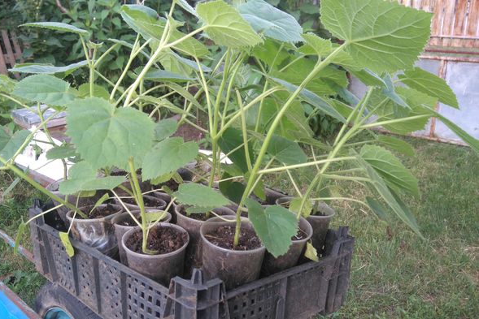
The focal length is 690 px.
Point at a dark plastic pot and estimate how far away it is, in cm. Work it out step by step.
Pixel: (229, 258)
Edge pixels: (200, 230), (254, 280)
Apparent size = √((254 - 200)² + (280 - 230)²) = 74 px
Real size ≈ 11.2 cm
Distance = focal length · real size / apparent size = 690 · 11.2 / 74 = 104.4 cm
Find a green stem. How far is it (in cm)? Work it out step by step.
Pixel: (272, 131)
Edge pixels: (233, 244), (346, 43)
Apparent size = √((346 - 233)² + (244 - 43)²) = 231 px
Real size ≈ 34.5 cm
Distance = focal length · real size / apparent size = 690 · 34.5 / 231 = 103.1 cm
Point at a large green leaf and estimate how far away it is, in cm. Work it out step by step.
Pixel: (108, 132)
Edge pixels: (66, 118), (150, 146)
Apparent size = √((150 - 66)² + (146 - 118)²) = 89 px
Real size ≈ 11.6 cm
Distance = focal length · real size / apparent size = 690 · 11.6 / 89 = 89.9 cm
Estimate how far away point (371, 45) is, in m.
0.95
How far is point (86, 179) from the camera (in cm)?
106.7
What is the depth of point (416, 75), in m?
1.14
